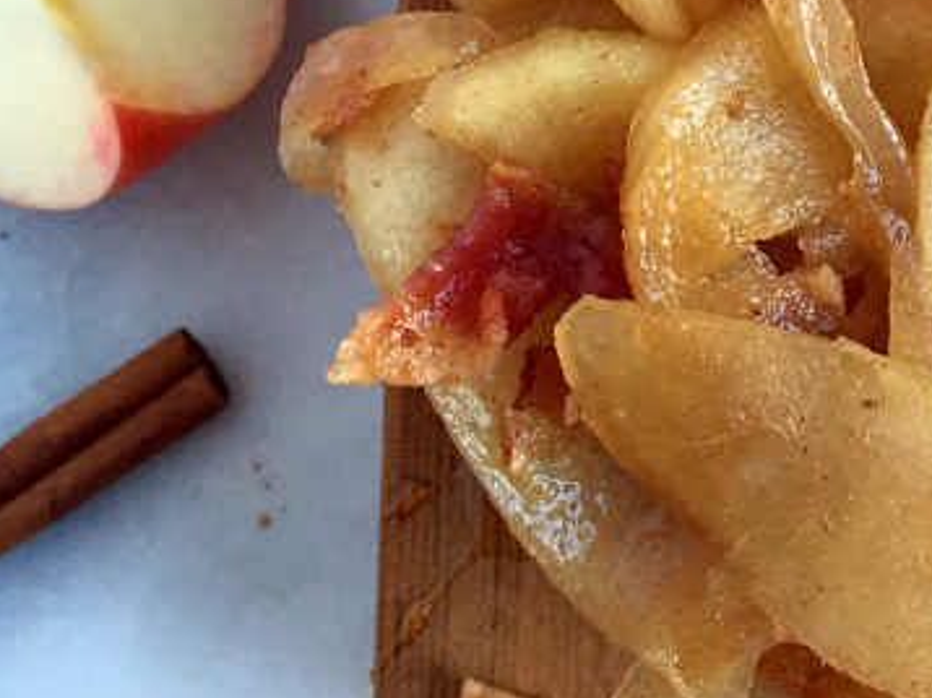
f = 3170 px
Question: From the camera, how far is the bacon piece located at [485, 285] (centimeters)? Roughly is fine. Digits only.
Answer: 30

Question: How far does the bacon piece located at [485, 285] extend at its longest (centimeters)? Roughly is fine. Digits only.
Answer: 3

